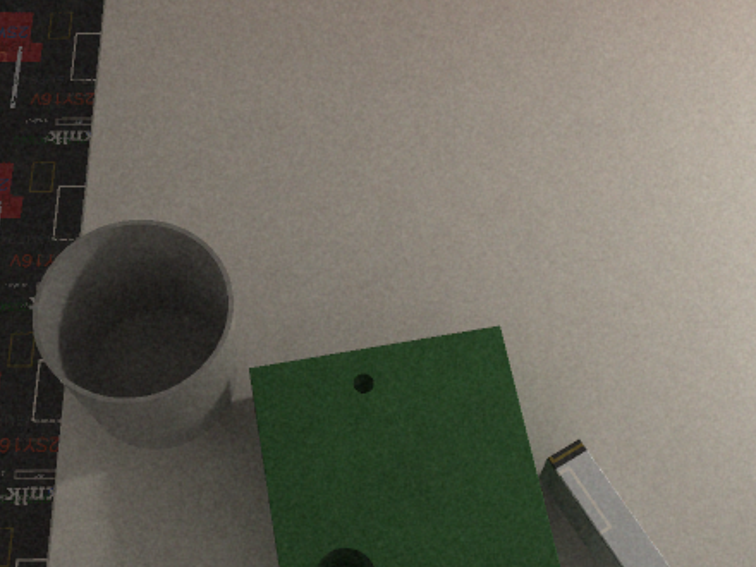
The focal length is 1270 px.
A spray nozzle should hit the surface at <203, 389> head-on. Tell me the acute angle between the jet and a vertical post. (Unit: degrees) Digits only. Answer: 85
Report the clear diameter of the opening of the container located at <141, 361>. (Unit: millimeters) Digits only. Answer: 102
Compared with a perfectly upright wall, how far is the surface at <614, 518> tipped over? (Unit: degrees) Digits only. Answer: 90
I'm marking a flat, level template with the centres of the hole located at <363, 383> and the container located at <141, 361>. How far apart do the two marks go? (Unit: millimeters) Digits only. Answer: 124
